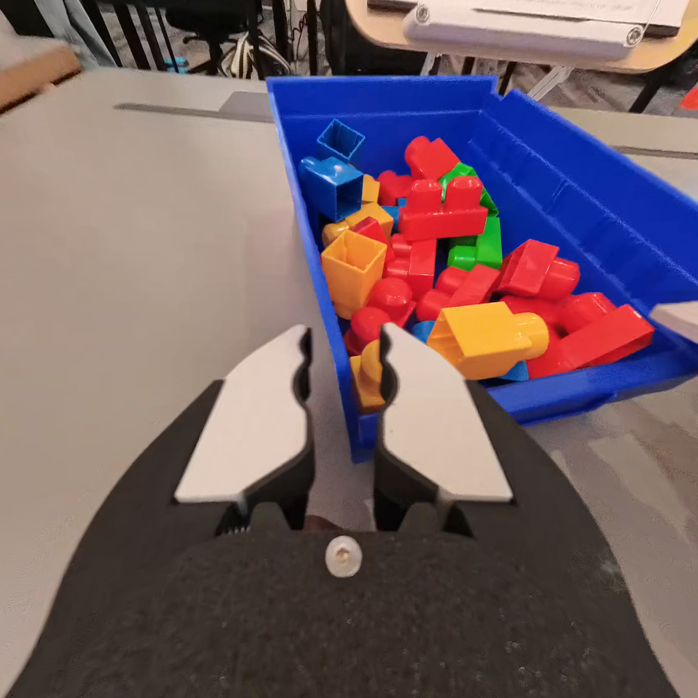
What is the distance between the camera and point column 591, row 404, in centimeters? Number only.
16.4
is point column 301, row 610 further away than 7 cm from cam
No
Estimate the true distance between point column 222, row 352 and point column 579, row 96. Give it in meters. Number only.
4.173
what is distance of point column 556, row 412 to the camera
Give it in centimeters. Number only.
16.5
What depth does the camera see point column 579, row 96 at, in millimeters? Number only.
2810
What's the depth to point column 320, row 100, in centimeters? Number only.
25.9
